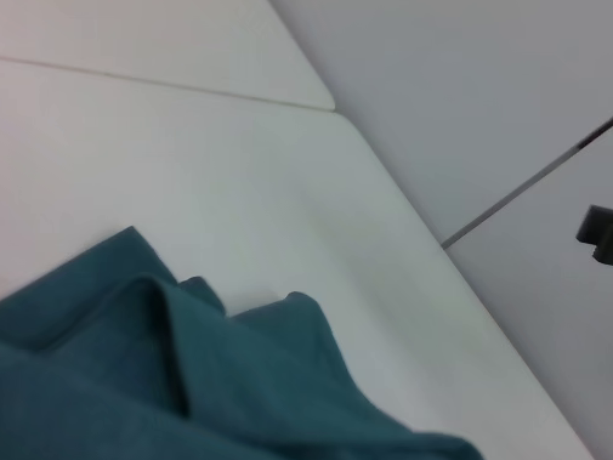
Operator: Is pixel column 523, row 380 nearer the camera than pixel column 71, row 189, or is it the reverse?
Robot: pixel column 71, row 189
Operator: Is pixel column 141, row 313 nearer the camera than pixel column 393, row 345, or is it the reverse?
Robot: pixel column 141, row 313
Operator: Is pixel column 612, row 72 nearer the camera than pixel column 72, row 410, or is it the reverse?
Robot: pixel column 72, row 410
